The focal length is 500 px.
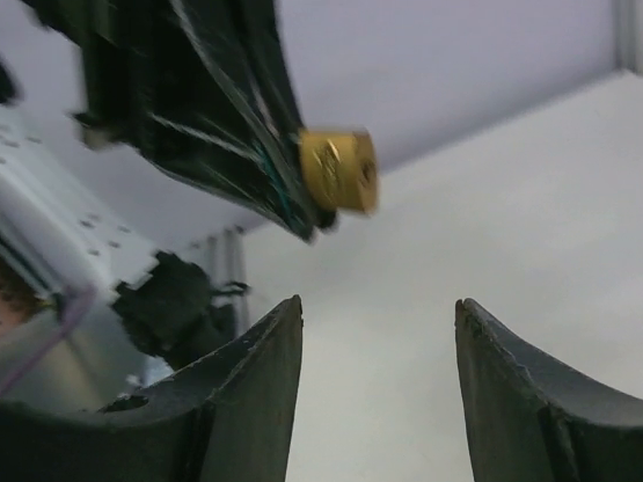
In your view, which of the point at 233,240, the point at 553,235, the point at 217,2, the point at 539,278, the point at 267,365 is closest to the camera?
the point at 267,365

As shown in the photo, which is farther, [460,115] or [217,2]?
[460,115]

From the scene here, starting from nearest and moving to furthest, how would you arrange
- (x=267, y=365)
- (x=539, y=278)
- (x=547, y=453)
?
(x=547, y=453), (x=267, y=365), (x=539, y=278)

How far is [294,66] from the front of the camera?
29.36 inches

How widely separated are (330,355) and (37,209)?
0.307m

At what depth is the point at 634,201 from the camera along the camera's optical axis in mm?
543

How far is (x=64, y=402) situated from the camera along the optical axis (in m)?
0.649

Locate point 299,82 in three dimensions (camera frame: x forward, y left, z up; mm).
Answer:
(759, 30, 235)

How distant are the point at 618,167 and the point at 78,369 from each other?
753 mm

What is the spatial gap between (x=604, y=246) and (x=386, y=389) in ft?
0.920

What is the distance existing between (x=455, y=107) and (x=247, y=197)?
689 millimetres

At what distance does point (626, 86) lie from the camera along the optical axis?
75.9cm

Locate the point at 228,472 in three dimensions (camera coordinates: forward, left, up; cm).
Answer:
(7.9, 1.4, -3.6)

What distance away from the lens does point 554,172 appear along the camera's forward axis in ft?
2.121

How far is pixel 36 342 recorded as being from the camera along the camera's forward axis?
79.4cm

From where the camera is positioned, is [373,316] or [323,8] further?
[323,8]

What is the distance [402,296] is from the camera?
0.569 m

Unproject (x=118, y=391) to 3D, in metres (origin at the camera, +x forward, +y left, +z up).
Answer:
(0.627, 0.239, -0.180)

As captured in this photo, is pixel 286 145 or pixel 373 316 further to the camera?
pixel 373 316

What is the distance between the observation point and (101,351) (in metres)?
0.708

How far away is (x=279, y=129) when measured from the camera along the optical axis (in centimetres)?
19.1

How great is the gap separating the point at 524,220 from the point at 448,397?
0.263 metres

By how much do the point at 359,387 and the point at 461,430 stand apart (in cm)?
11.4
